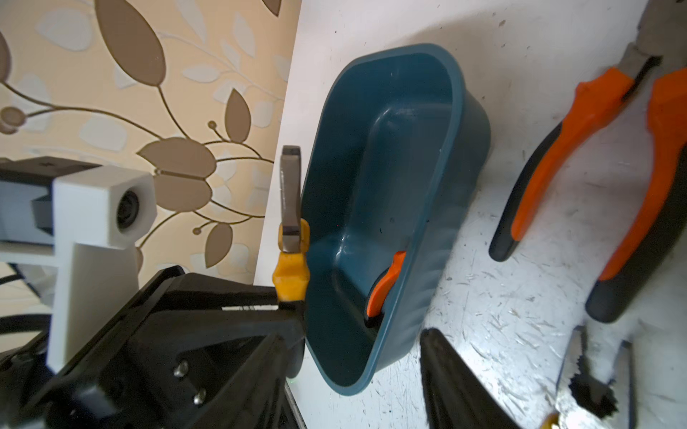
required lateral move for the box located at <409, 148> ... Right.
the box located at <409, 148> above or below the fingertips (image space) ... Above.
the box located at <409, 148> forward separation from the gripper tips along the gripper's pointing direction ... 16.5 centimetres.
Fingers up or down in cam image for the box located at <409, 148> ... Up.
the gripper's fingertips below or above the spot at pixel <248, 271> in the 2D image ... Below.
